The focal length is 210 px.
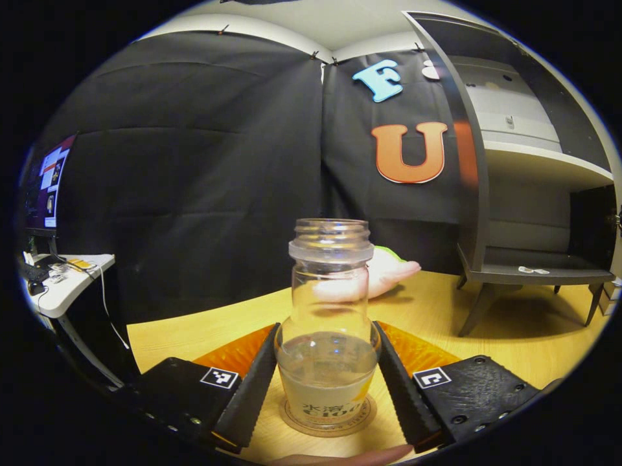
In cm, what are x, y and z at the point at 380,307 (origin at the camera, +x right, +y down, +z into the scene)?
(15.3, 19.4, 42.2)

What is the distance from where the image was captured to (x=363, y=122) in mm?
807

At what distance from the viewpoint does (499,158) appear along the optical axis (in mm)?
202

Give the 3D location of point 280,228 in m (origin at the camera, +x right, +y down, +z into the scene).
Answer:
(-0.131, -0.024, 0.891)

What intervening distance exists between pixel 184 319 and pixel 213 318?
65 mm

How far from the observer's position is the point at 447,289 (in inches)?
18.72

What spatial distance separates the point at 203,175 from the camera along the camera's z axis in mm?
690

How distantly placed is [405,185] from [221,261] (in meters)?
0.790

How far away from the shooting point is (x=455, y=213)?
0.581 m

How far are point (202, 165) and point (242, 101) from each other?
36.9 centimetres

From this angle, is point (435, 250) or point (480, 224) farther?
point (435, 250)

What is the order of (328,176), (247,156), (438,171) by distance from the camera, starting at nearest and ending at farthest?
(438,171) → (247,156) → (328,176)

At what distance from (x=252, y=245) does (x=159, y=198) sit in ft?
1.452

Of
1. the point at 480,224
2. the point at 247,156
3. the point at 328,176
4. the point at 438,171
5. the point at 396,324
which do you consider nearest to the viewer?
the point at 480,224

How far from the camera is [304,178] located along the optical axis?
926mm

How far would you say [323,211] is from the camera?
965mm

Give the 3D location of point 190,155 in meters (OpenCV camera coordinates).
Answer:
(-0.465, -0.331, 0.638)

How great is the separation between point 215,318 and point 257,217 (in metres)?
0.539

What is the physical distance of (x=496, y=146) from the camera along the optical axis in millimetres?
171

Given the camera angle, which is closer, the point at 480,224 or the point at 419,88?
the point at 480,224

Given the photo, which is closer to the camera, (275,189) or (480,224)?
(480,224)

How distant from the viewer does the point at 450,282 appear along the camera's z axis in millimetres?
524

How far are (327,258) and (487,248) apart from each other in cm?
48.7
